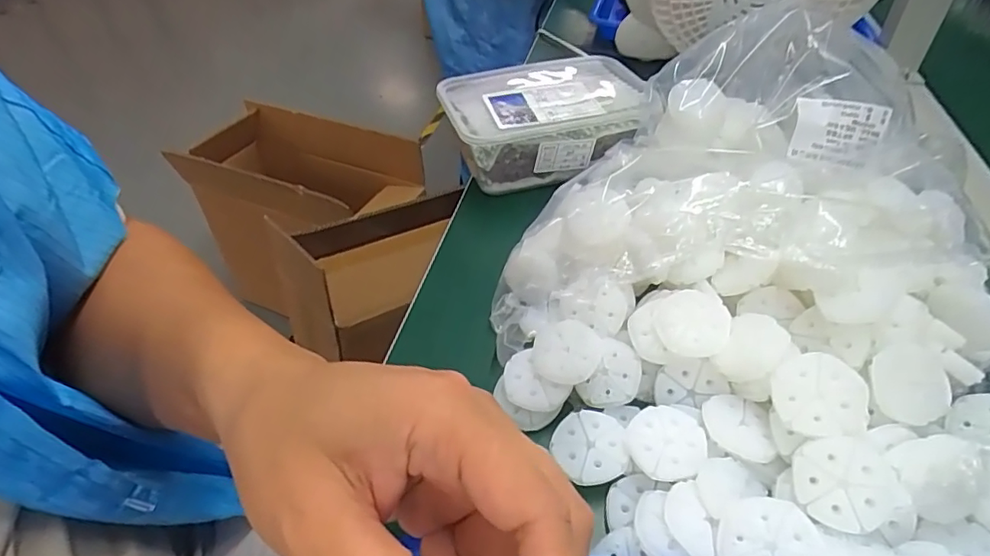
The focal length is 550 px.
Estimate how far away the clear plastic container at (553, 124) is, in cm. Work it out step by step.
Edges: (448, 119), (644, 83)
Physical size ≈ 17.5 cm
Size in the image = sqrt((644 - 448)^2 + (119 - 83)^2) = 199 px
Distance = focal length * physical size / size in the image = 550 * 17.5 / 199 = 48.4 cm
